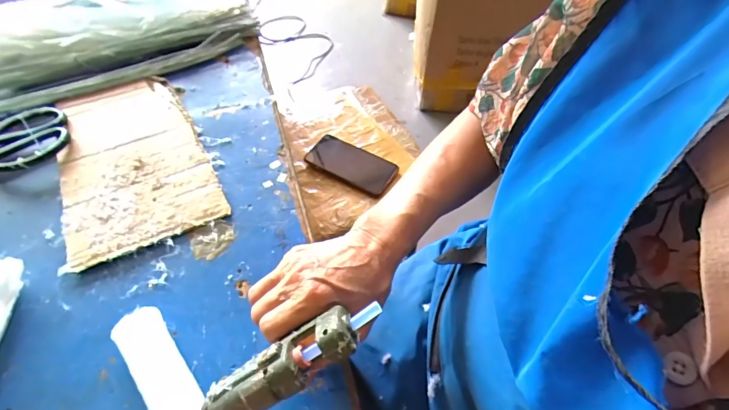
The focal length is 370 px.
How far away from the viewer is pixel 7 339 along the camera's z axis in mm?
306

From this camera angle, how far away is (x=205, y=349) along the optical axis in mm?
305

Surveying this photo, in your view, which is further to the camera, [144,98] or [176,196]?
[144,98]

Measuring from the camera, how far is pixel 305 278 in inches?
10.16

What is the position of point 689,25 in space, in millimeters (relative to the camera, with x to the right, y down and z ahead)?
(145, -80, 166)

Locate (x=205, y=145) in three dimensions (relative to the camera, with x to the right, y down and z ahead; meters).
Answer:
(-0.188, -0.071, 0.438)

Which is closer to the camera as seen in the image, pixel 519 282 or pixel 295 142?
pixel 519 282

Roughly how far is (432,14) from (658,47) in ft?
3.720

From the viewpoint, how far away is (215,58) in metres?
0.545

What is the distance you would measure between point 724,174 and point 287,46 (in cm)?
181.4

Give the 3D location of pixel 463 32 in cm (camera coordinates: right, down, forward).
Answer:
(29.7, -51.9, 112.0)

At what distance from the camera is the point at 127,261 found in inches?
13.77

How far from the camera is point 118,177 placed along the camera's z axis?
1.314ft

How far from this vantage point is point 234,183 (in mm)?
411

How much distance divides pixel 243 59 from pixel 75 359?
42.0 centimetres

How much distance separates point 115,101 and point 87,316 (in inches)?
11.18

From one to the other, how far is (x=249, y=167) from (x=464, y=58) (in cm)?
102.9

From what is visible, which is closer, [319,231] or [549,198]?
[549,198]

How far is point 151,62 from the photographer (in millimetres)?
509

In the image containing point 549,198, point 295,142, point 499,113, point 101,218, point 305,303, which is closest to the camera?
point 549,198

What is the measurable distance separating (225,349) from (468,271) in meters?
0.213

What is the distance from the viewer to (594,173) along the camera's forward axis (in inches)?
7.23

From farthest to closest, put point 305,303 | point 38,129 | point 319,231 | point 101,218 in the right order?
point 319,231 → point 38,129 → point 101,218 → point 305,303
